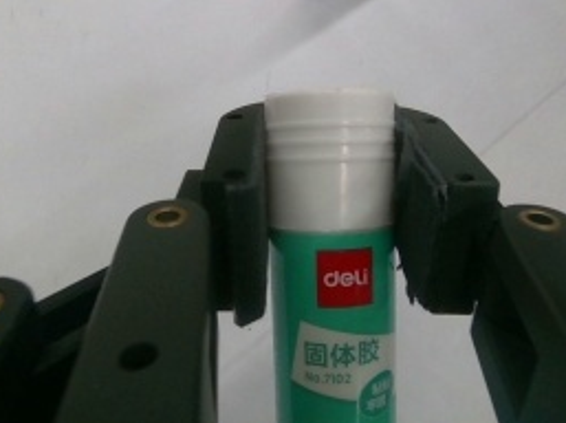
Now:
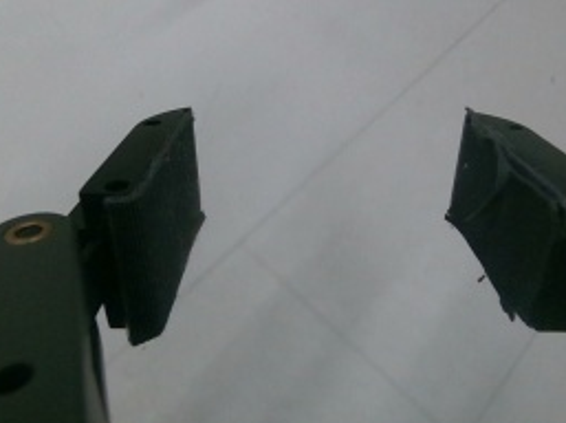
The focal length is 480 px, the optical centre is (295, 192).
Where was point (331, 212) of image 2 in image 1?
hidden
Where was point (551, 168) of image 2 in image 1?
on the gripper
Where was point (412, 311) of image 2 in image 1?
[443, 390]
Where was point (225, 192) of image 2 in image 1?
hidden
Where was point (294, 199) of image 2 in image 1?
hidden
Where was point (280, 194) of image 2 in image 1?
hidden
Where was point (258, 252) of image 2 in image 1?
hidden
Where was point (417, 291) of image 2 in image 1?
[448, 373]
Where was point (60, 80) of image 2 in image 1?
[147, 127]
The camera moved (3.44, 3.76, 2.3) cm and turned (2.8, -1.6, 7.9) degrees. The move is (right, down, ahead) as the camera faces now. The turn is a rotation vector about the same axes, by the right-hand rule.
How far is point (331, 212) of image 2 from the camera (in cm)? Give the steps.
Match in image 1: hidden, so can't triangulate
Estimated depth ≈ 17.2 cm
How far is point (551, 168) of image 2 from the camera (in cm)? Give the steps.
Match in image 1: it moves with the camera, so can't triangulate
Estimated depth ≈ 8.6 cm
